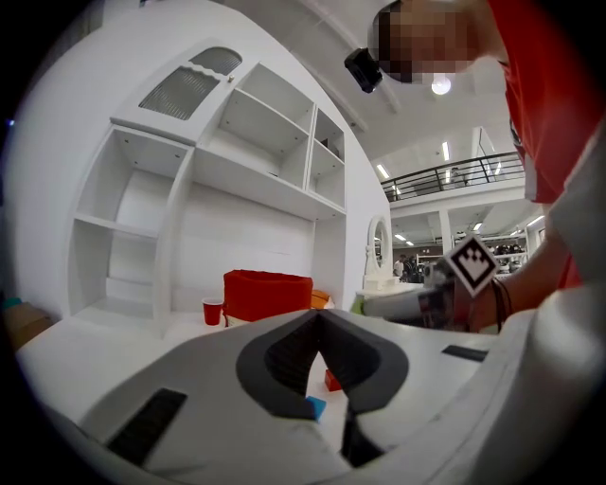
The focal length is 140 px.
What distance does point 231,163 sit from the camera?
363mm

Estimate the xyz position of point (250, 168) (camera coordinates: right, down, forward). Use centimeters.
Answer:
(-17.4, -22.4, 38.9)

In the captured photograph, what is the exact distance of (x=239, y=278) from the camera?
217 millimetres

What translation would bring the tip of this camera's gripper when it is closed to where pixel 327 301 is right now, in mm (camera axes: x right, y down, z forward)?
(80, 221, 511)

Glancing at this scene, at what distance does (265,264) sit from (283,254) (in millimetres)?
110

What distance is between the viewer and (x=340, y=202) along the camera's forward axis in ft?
2.400

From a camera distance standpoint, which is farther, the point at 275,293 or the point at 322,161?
the point at 322,161

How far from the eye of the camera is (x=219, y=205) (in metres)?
0.515

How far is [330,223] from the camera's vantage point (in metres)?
0.762

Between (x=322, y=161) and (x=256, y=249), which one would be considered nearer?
(x=256, y=249)

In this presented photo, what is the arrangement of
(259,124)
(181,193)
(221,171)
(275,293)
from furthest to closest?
(259,124) > (221,171) > (181,193) > (275,293)

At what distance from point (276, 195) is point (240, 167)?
20.3 cm

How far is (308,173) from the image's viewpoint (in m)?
0.548

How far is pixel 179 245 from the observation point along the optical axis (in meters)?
0.413

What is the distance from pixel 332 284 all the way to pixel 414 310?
1.861ft

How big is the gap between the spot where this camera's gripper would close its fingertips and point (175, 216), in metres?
0.447

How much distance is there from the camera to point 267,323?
0.277 ft

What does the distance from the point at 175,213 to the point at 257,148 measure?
0.522m

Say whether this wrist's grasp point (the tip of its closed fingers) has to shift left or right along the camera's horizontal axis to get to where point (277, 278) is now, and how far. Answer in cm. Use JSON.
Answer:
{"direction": "left", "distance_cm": 8.3}

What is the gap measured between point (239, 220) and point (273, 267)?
270mm

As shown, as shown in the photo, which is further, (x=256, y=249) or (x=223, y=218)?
(x=256, y=249)

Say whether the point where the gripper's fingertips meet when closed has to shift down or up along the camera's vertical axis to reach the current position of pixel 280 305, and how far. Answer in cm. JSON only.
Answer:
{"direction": "down", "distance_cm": 5.2}

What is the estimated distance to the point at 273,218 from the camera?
683mm

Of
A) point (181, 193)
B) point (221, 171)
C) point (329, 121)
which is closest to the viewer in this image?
point (181, 193)

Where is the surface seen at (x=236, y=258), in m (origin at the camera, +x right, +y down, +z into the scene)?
(-0.298, 0.069, 0.558)

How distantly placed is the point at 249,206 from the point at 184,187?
29.8 centimetres

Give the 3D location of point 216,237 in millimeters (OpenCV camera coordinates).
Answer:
(-360, -17, 507)
